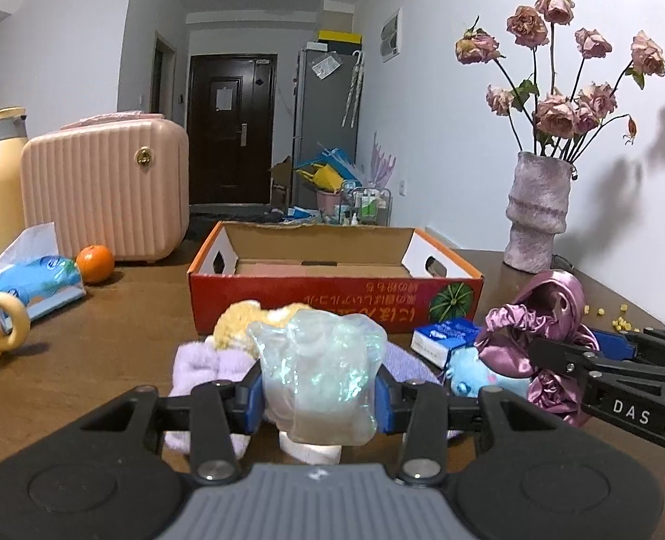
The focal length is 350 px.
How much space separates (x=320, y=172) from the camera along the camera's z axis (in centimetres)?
273.5

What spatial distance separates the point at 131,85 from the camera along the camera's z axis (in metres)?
2.305

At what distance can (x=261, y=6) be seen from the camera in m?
3.457

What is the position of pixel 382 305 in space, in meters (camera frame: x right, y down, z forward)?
(0.053, 0.037, 0.374)

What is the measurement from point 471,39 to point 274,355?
506 mm

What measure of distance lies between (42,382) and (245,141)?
4.738 m

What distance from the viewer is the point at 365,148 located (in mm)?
2758

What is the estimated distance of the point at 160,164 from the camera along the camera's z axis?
472 mm

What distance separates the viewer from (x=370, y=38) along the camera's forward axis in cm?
246.1

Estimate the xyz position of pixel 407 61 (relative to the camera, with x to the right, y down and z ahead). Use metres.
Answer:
(0.454, -1.239, 1.799)

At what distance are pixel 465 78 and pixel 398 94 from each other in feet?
2.653

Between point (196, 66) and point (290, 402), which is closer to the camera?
point (290, 402)

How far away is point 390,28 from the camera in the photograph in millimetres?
1947

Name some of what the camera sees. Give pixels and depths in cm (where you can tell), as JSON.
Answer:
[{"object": "rough pinkish vase", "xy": [537, 216], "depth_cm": 59.8}, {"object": "open red cardboard box", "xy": [337, 304]}, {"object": "blue tissue pack", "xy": [35, 273], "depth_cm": 33.3}, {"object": "lilac fluffy towel", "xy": [210, 367], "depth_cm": 21.6}, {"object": "pink ribbed case", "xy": [106, 198], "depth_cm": 46.6}, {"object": "crumpled iridescent plastic bag", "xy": [318, 372], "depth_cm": 12.1}]

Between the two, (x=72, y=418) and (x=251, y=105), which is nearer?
(x=72, y=418)

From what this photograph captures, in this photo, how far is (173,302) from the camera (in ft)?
1.386

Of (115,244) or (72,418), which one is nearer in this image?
(72,418)

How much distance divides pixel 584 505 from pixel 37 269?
1.732 feet
